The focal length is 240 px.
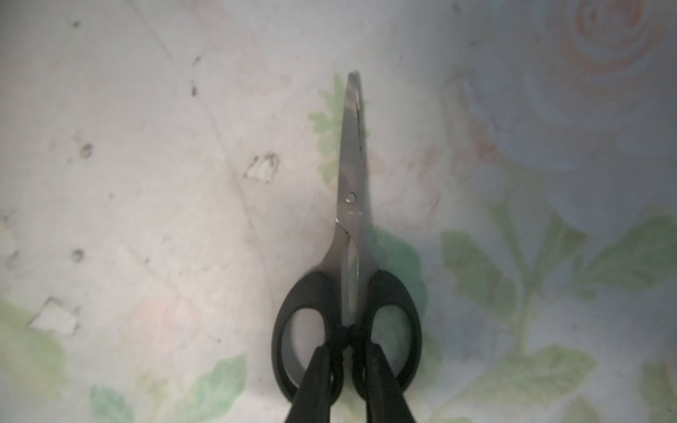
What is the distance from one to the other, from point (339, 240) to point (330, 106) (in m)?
0.045

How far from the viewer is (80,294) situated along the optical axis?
86 mm

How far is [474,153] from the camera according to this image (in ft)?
0.297

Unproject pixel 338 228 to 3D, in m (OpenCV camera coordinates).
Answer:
(-0.001, 0.004, 0.090)

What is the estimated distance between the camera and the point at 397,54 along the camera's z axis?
0.084 m

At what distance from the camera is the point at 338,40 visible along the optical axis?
0.269 feet

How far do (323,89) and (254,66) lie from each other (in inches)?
0.96

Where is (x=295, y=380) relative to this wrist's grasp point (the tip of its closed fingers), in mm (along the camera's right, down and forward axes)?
(-19, 11, 1)

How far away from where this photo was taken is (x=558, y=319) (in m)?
0.103

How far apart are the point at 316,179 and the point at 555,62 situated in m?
0.098

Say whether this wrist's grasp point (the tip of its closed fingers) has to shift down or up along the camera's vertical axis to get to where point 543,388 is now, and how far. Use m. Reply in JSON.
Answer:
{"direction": "down", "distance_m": 0.021}

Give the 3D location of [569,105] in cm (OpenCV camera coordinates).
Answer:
(8.8, -4.0, 9.1)

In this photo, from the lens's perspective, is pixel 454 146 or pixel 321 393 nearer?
pixel 321 393

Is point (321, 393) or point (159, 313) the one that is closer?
point (321, 393)

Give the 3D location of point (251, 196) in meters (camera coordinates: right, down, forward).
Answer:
(-0.032, -0.007, 0.087)

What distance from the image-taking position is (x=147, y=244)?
0.282 feet

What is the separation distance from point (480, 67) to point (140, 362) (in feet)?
0.540

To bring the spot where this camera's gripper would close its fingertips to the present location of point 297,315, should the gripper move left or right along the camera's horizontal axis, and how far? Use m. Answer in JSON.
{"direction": "left", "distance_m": 0.017}

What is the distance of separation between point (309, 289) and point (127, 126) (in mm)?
82

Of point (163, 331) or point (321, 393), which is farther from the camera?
point (163, 331)

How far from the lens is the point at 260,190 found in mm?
87

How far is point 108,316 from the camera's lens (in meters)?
0.088

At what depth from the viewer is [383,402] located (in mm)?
64

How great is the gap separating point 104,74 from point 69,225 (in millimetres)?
50

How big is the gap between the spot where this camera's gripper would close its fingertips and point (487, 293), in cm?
6.4
